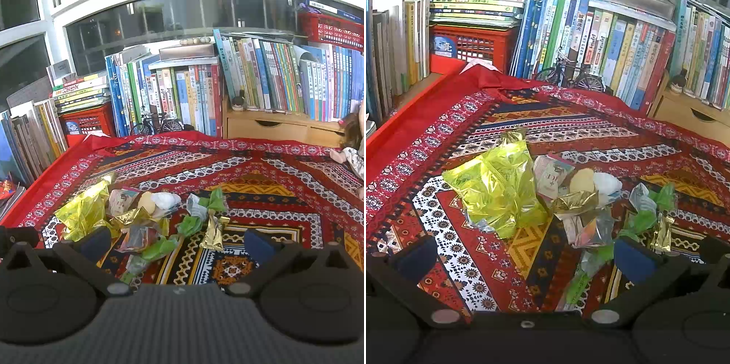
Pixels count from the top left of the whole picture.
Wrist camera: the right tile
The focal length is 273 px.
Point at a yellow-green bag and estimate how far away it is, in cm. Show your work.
Position in the image: (497, 190)
Endpoints: (466, 213), (534, 175)
Size in the image = √((534 − 466)² + (213 − 175)²) = 78 px
True size ≈ 11.2 cm
Depth = focal length × true size ÷ size in the image = 273 × 11.2 ÷ 78 = 39.2 cm
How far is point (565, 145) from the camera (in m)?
0.518
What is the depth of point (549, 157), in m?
0.449
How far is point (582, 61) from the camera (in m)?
0.623
